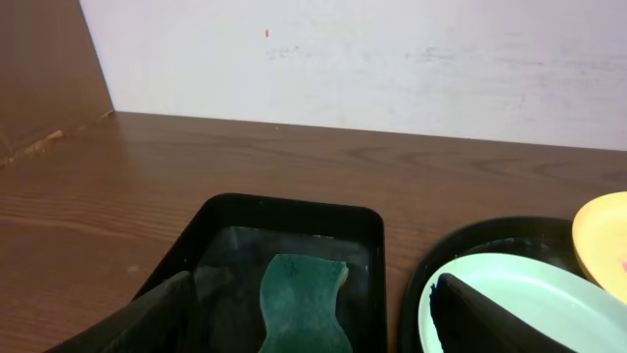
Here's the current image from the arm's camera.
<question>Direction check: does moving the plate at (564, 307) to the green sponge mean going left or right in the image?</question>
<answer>Left.</answer>
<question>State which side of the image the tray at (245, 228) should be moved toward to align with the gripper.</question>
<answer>Right.</answer>
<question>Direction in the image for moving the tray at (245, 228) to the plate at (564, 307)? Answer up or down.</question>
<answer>Down.</answer>
